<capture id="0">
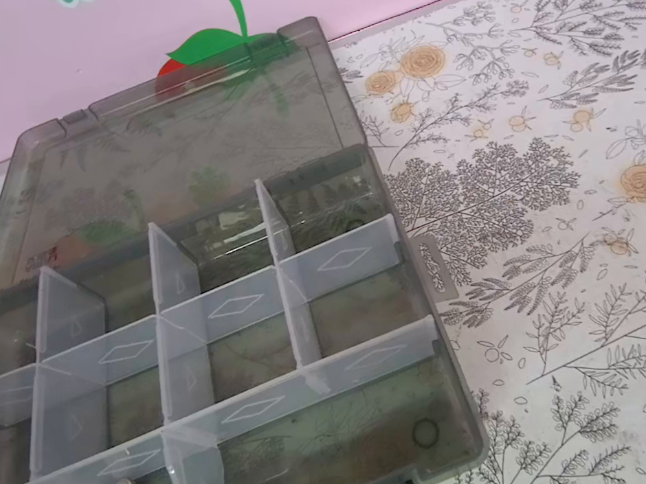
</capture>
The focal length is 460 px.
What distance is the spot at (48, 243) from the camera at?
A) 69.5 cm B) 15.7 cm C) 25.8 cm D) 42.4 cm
D)
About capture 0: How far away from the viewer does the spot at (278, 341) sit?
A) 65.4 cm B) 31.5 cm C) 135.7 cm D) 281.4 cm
B)
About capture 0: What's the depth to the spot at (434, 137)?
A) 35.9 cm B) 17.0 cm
A)
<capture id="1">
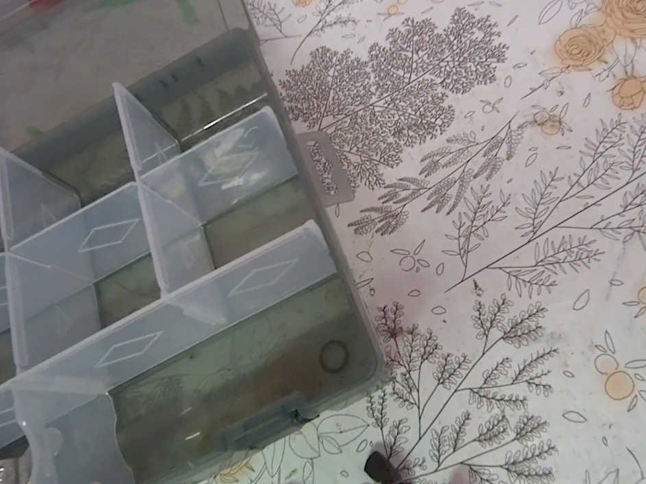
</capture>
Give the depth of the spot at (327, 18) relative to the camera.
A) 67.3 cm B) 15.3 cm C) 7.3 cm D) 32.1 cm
D)
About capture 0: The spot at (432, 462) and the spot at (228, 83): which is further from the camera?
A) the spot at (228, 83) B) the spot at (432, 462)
A)
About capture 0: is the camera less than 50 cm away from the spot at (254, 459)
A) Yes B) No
A)
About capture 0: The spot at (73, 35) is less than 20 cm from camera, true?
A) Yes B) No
B)
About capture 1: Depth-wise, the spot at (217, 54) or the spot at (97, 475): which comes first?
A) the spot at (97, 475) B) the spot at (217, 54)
A)
